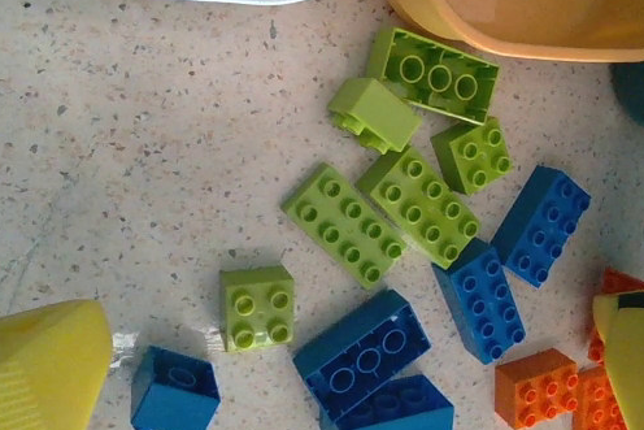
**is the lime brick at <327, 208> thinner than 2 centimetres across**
No

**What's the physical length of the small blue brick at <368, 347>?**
6.3 centimetres

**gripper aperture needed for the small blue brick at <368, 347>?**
3.8 centimetres

